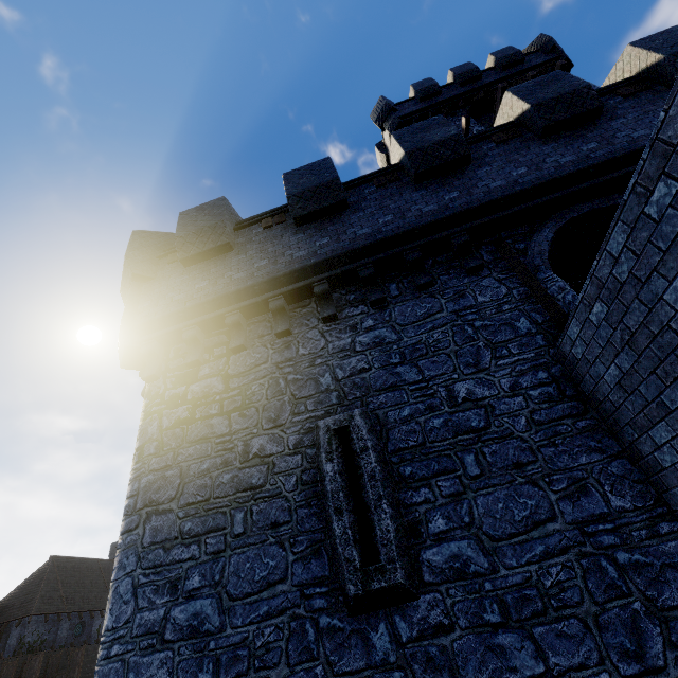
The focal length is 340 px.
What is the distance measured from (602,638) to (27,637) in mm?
45985

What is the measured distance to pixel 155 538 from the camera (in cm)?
526

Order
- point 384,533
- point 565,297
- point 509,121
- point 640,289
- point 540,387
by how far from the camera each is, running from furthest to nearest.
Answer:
point 509,121 → point 565,297 → point 540,387 → point 384,533 → point 640,289

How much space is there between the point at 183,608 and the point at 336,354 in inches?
171

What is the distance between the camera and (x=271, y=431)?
229 inches

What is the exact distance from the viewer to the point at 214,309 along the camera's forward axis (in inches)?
294

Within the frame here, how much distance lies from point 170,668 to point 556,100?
12.4 meters

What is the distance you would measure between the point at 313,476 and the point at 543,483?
3158 mm

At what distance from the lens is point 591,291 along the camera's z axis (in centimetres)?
399

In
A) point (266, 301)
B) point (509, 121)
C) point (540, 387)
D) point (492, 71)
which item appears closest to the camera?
point (540, 387)

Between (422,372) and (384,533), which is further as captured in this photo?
(422,372)

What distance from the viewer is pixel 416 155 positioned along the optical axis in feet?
26.0

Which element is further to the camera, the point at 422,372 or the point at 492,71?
the point at 492,71

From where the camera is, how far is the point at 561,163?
23.3 feet

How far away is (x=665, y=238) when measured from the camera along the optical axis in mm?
2887

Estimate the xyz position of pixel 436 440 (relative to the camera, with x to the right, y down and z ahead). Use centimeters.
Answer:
(145, 150, 502)

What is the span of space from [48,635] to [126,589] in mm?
42534

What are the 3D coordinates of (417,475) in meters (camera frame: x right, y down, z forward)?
(1.12, 1.93, 4.82)

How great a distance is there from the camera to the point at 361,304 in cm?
694

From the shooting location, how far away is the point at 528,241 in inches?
267

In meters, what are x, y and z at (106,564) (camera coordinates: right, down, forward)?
(-28.57, 27.66, 41.66)

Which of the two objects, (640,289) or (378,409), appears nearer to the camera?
(640,289)

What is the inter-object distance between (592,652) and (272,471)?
4.25 metres
